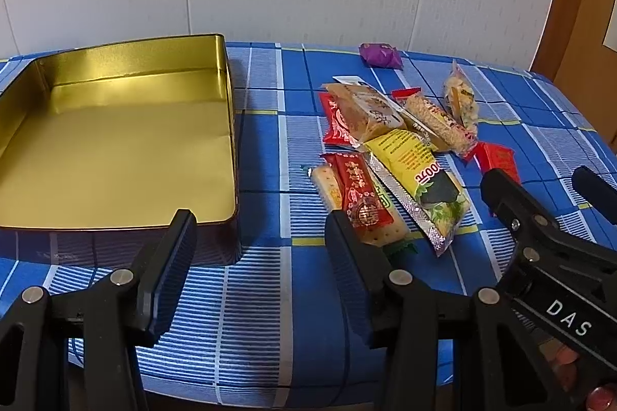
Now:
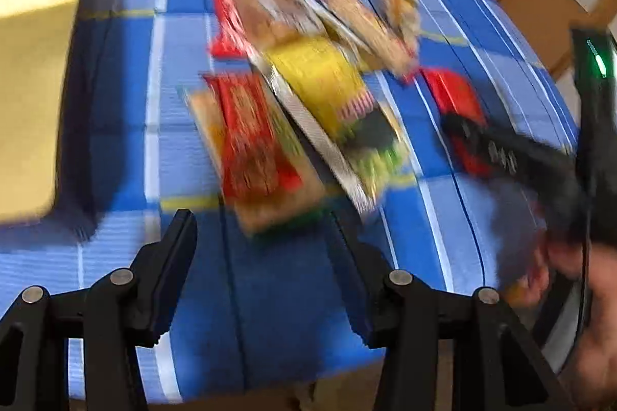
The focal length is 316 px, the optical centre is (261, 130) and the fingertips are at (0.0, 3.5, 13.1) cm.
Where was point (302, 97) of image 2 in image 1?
[390, 169]
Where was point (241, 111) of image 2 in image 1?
[353, 176]
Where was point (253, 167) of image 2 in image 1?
[363, 212]
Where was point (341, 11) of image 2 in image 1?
[414, 110]
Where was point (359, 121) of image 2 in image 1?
[431, 183]
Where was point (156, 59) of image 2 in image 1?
[283, 146]
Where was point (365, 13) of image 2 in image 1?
[433, 109]
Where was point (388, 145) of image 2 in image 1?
[453, 199]
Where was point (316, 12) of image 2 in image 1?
[398, 111]
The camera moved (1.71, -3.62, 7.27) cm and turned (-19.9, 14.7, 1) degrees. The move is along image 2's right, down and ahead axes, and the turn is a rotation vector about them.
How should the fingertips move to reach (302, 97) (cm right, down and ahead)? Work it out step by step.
Match in image 1: (390, 169)
Lens distortion: too large to triangulate
Depth by eye ≈ 18.2 cm
Right of the camera = (x - centre x) · depth / focal length = (302 - 261) · 18.2 / 316 = 2.4 cm
Down from the camera = (y - centre y) · depth / focal length = (97 - 130) · 18.2 / 316 = -1.9 cm
From the fingertips = (right, down, depth) - fingertips = (2.4, -1.9, 18.2) - (0.0, 3.5, 13.1) = (2.4, -5.4, 5.1) cm
If I closed now, would that point be between the fingertips? no
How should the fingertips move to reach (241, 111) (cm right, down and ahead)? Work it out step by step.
Match in image 1: (353, 176)
Lens distortion: too large to triangulate
Depth by eye ≈ 15.3 cm
Right of the camera = (x - centre x) · depth / focal length = (241 - 261) · 15.3 / 316 = -1.0 cm
Down from the camera = (y - centre y) · depth / focal length = (111 - 130) · 15.3 / 316 = -0.9 cm
From the fingertips = (right, down, depth) - fingertips = (-1.0, -0.9, 15.3) - (0.0, 3.5, 13.1) = (-1.0, -4.4, 2.2) cm
If I closed now, would that point be between the fingertips? no
